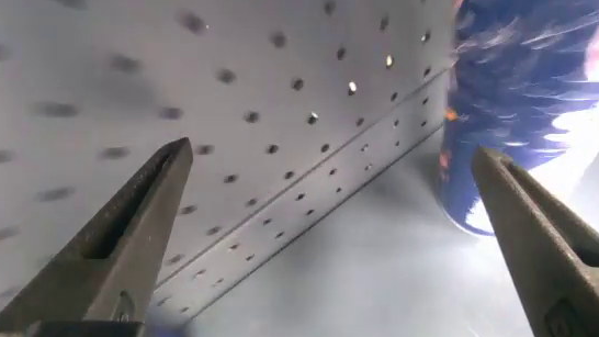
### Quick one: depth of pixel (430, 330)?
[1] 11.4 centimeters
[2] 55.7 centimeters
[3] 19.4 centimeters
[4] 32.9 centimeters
3

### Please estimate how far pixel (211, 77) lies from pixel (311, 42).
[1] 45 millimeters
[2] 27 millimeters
1

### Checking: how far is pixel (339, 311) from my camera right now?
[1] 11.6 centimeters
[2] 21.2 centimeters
2

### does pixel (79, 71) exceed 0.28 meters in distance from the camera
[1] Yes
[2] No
2

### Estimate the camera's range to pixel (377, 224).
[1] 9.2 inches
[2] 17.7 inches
1

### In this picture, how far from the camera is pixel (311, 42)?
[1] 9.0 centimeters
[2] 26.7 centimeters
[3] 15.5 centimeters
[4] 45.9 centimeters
3

